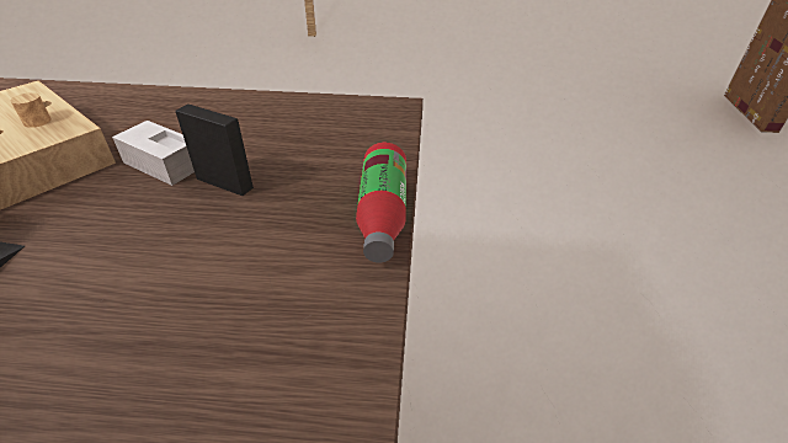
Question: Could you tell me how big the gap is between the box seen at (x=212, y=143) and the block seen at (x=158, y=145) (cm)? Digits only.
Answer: 1.5

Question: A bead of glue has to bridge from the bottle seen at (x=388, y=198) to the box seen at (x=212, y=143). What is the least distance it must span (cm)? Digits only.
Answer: 13.7

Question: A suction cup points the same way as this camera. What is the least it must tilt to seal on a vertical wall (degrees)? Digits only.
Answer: 40

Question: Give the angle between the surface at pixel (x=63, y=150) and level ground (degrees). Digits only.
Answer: 90

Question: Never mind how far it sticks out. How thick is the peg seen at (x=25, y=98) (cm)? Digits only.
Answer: 3.1

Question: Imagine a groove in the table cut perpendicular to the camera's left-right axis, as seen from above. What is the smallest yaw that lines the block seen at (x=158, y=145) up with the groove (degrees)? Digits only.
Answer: 59

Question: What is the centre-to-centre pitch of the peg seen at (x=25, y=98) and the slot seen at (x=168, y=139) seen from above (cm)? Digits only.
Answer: 17.2

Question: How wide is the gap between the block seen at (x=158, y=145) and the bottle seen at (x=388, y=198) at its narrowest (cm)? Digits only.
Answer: 21.5

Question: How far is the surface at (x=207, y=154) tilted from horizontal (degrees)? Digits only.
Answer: 90

